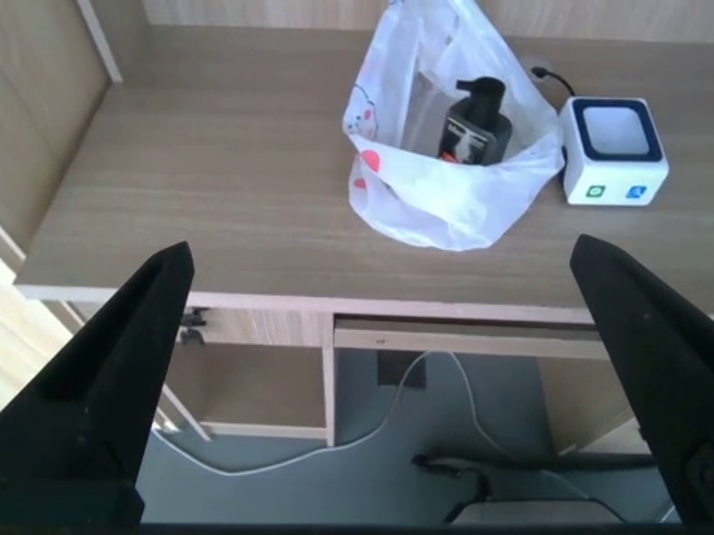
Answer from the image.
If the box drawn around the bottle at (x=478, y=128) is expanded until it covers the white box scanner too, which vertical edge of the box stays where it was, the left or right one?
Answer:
left
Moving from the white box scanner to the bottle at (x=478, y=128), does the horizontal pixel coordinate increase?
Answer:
no
